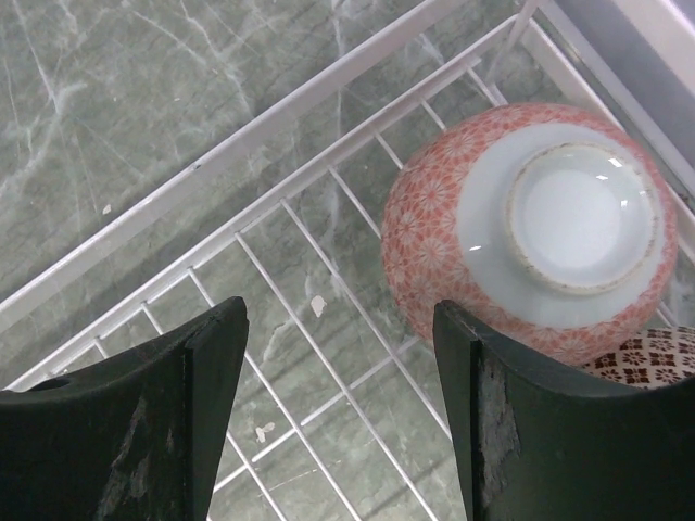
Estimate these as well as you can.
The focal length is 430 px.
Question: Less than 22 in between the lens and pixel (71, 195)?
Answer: Yes

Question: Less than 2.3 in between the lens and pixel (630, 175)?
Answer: No

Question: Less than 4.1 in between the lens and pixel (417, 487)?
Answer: No

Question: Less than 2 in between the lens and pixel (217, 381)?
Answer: No

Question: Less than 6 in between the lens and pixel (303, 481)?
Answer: No

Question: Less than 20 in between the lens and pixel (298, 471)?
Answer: Yes

